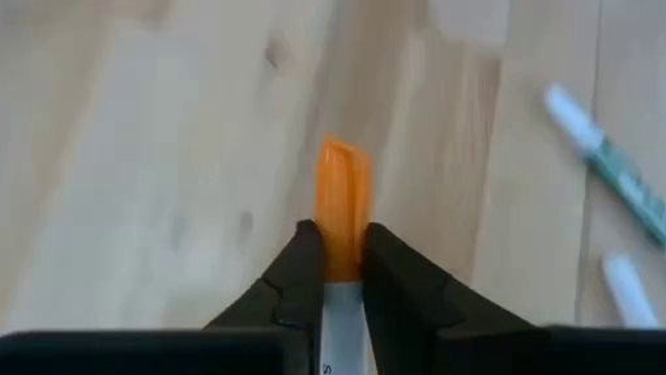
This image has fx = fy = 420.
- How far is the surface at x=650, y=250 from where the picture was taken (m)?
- Roughly 0.18m.
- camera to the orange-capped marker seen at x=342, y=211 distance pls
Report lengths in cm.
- Roughly 10cm.
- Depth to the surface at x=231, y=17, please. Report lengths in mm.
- Roughly 187mm.
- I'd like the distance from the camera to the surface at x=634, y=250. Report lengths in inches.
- Roughly 7in.
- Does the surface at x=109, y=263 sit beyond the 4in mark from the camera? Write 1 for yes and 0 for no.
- 1
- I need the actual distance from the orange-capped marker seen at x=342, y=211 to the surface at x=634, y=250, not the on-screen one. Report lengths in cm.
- Roughly 15cm.
